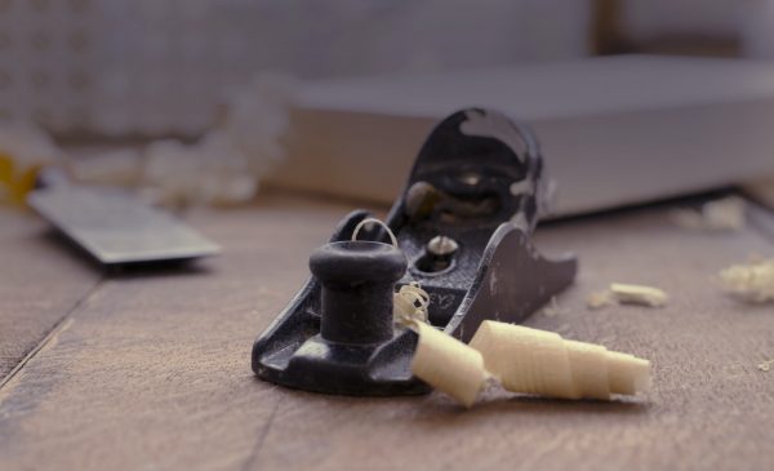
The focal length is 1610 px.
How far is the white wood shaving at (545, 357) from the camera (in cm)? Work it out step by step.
Opposite edges: (411, 366), (649, 362)
Real size ≈ 5.9 cm
Size in the image = √((649 − 411)² + (366 − 362)²) = 238 px
Depth = focal length × real size / size in the image = 1610 × 5.9 / 238 = 39.9 cm
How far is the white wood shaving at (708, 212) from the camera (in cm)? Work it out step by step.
Opposite edges: (668, 215), (745, 212)
Real size ≈ 3.2 cm
Size in the image = √((745 − 668)² + (215 − 212)²) = 77 px
Depth = focal length × real size / size in the image = 1610 × 3.2 / 77 = 66.9 cm
